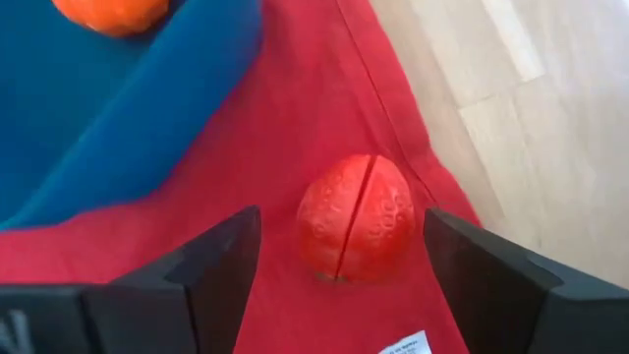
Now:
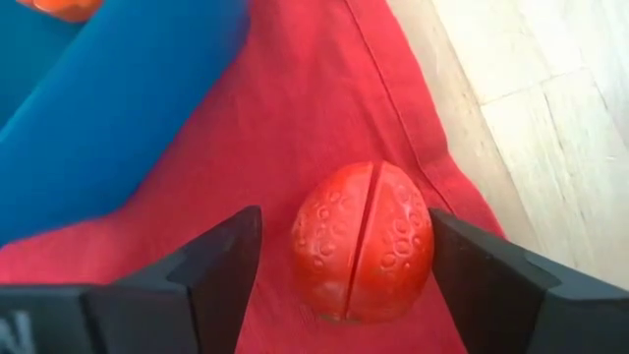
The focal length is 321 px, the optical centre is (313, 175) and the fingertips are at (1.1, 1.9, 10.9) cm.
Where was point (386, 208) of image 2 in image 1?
[375, 190]
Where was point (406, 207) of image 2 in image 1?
[391, 190]
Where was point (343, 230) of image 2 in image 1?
[341, 205]
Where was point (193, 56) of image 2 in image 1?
[217, 65]
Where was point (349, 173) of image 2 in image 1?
[348, 162]
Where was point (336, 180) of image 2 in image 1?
[338, 166]
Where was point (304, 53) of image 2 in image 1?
[308, 62]
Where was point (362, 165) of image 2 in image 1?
[359, 156]
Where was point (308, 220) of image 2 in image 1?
[314, 196]
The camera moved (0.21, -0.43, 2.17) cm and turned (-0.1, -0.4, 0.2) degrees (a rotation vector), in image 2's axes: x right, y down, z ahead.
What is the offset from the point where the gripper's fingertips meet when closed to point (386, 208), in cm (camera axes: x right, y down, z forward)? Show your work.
Same point in image 1: (375, 190)
Lens distortion: small
Without the rotation = (375, 190) rotated by (0.1, 0.4, -0.2) degrees = (377, 189)
Disparity in y = 189 − 208 = -19 px
Pixels from centre = 189 − 175 = 14 px
Depth = (focal length × move down − pixels from centre × move ahead) / disparity = (321 × (-0.43) − 14 × 2.17) / (-19) = (-138.03 − 30.38) / (-19) = -168.41 / (-19) = 8.9 cm
Right of the camera = (x − centre x) × depth / focal length = (386 − 313) × 8.9 / 321 = 2.0 cm
Down from the camera = (y − centre y) × depth / focal length = (208 − 175) × 8.9 / 321 = 0.9 cm
Offset = (right, down, depth) − fingertips = (2.0, 0.9, 8.9) − (1.1, 1.9, 10.9) = (0.9, -1.0, -2.0) cm
If I closed now, would that point be between the fingertips? maybe
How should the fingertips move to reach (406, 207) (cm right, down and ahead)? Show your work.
Same point in image 1: (391, 190)
Lens distortion: small
Without the rotation = (391, 190) rotated by (0.1, 0.4, -0.2) degrees = (393, 189)
Disparity in y = 189 − 207 = -18 px
Pixels from centre = 189 − 175 = 14 px
Depth = (focal length × move down − pixels from centre × move ahead) / disparity = (321 × (-0.43) − 14 × 2.17) / (-18) = (-138.03 − 30.38) / (-18) = -168.41 / (-18) = 9.4 cm
Right of the camera = (x − centre x) × depth / focal length = (406 − 313) × 9.4 / 321 = 2.7 cm
Down from the camera = (y − centre y) × depth / focal length = (207 − 175) × 9.4 / 321 = 0.9 cm
Offset = (right, down, depth) − fingertips = (2.7, 0.9, 9.4) − (1.1, 1.9, 10.9) = (1.6, -1.0, -1.5) cm
If I closed now, would that point be between the fingertips? maybe
